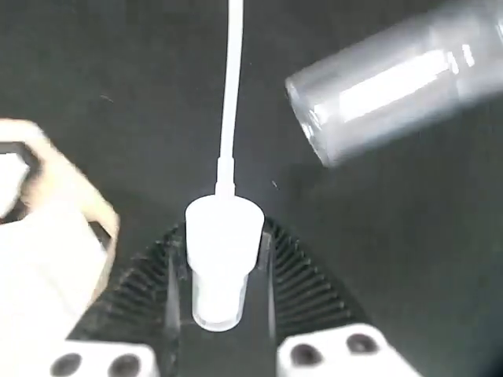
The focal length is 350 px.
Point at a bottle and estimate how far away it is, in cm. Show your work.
Location: (394, 83)
Endpoints: (386, 30), (427, 122)
Span in the image = sqrt((427 - 386)^2 + (122 - 30)^2) = 101 px
True span: about 5.7 cm
Depth = focal length * true span / span in the image = 350 * 5.7 / 101 = 19.8 cm
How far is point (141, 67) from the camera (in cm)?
18.1
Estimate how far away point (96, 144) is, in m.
0.196
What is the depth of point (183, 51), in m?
0.179
